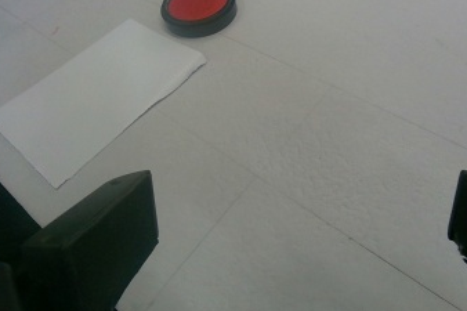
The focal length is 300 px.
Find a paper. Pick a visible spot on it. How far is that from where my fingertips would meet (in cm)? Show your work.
Where the fingertips would meet: at (298, 180), depth: about 11.2 cm
Paper: at (91, 101), depth: about 24.0 cm
Ahead = object depth - fingertip depth = 24.0 - 11.2 = 12.8 cm
Right of the fingertips: about -15.6 cm
Down from the fingertips: about -5.6 cm
Straight-line distance = sqrt(ahead^2 + right^2 + down^2) = sqrt(12.8^2 + (-15.6)^2 + (-5.6)^2) = 20.9 cm
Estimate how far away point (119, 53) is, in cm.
26.6
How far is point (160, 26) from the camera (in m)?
0.279
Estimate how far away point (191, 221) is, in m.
0.185
